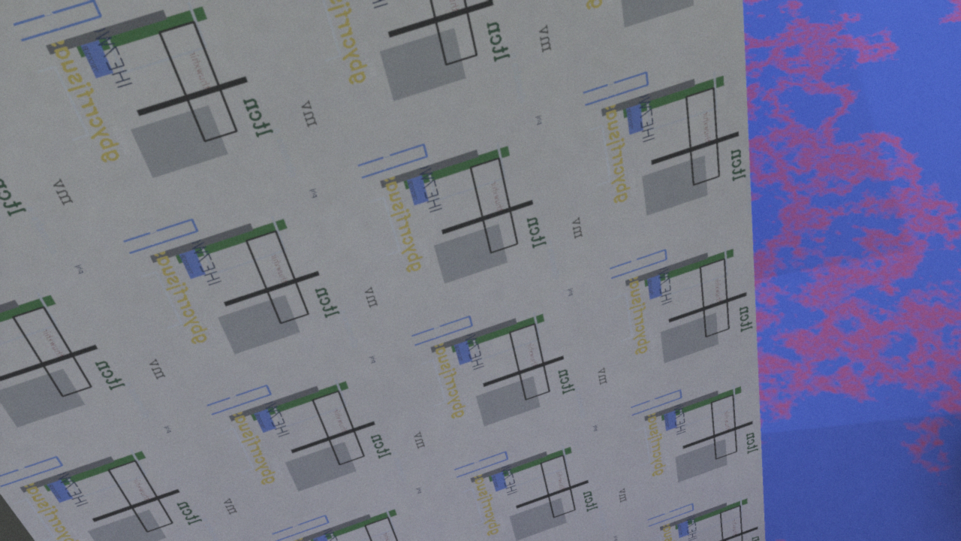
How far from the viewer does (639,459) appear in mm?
342

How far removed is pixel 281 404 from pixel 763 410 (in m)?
0.216

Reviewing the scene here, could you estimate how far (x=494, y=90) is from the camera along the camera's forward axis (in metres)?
0.251

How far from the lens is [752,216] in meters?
0.520

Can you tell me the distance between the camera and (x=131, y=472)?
0.946 ft

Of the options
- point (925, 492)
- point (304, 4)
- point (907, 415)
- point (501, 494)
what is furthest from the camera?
point (907, 415)

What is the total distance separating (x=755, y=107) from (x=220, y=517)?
0.378m

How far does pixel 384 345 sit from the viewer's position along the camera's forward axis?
0.286 meters

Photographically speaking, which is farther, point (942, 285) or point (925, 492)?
point (942, 285)

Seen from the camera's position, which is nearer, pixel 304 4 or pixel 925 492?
pixel 304 4

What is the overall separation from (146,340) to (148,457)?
38 millimetres

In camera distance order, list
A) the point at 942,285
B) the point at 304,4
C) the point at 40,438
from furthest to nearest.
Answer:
1. the point at 942,285
2. the point at 40,438
3. the point at 304,4

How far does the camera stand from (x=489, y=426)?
315 millimetres

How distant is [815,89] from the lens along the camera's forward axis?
0.585 m

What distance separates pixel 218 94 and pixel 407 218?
5.4cm

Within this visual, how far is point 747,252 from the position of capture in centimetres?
30.2

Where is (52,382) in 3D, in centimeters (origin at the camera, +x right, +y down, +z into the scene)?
(-9.9, 2.6, 26.5)

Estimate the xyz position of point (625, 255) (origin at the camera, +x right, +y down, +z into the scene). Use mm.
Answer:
(37, -4, 291)

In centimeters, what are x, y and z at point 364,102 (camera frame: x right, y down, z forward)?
(-2.5, -3.6, 24.4)

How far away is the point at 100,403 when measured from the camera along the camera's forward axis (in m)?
0.272

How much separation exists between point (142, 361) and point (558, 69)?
118 mm

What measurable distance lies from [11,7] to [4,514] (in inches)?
11.96

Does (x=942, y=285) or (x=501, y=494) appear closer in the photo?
(x=501, y=494)
